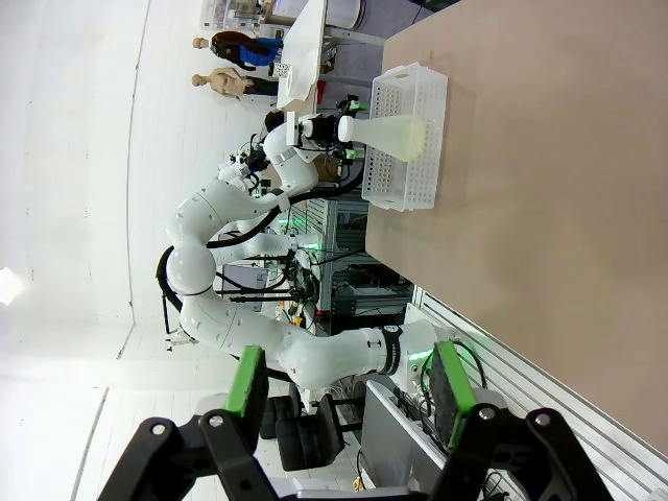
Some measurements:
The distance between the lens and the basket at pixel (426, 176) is 0.70 metres.
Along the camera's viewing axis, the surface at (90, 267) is 3.62 metres out.
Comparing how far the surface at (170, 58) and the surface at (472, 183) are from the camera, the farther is the surface at (170, 58).
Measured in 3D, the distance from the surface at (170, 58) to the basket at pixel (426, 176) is 3.69 metres.
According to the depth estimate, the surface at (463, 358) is 0.83 metres from the camera.
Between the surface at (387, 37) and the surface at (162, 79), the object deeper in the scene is the surface at (162, 79).
